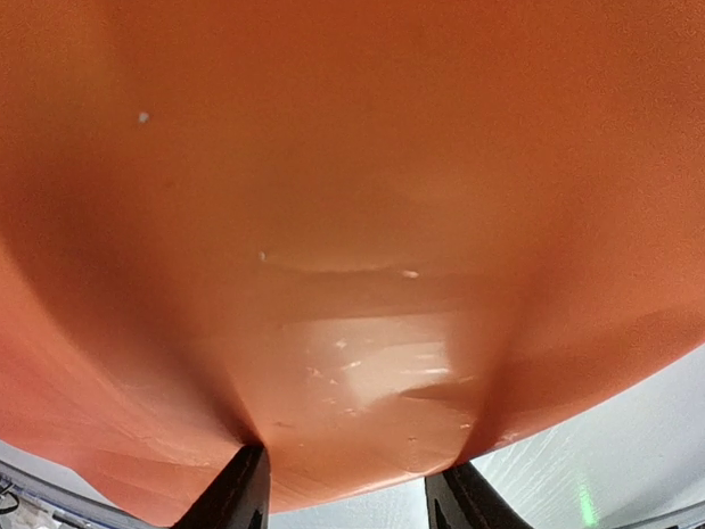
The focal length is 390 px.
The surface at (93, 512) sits 11.2 inches from the camera.
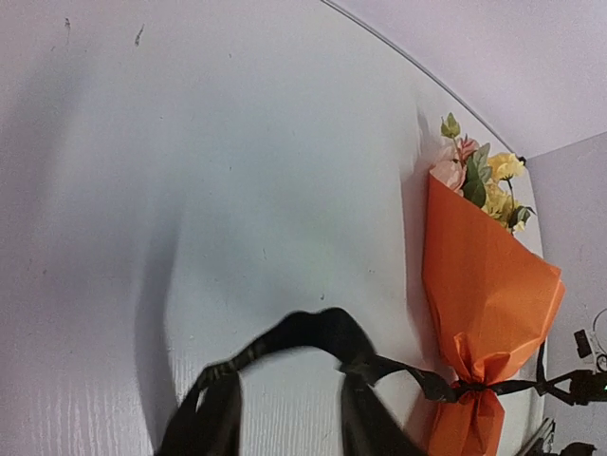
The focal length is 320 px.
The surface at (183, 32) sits 9.2 inches from the camera.
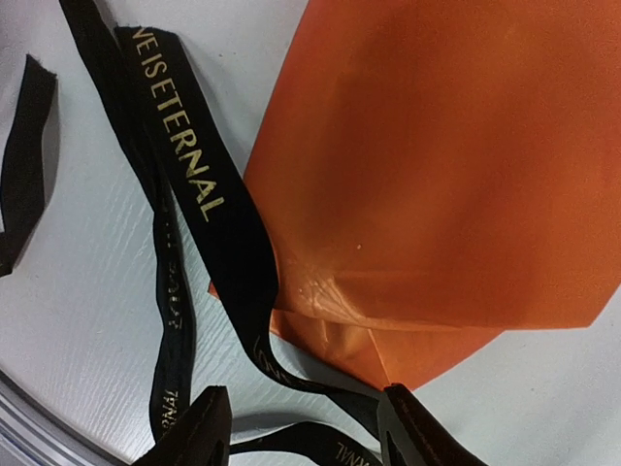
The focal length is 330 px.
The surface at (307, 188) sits 4.4 inches from the camera.
